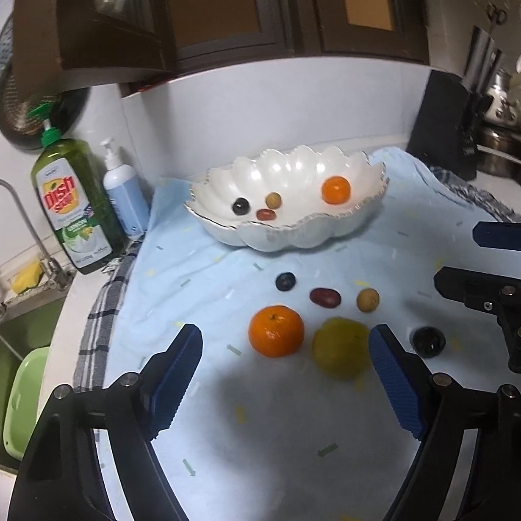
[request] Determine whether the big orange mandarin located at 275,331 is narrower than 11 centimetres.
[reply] Yes
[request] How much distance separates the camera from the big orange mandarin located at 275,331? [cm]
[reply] 19.6 centimetres
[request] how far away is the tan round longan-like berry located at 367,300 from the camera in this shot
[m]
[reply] 0.227 metres
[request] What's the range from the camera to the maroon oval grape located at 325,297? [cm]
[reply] 24.3 centimetres
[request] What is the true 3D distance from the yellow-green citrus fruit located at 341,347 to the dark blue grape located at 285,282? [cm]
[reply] 11.1 centimetres
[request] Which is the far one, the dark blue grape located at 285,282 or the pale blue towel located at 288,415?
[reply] The dark blue grape
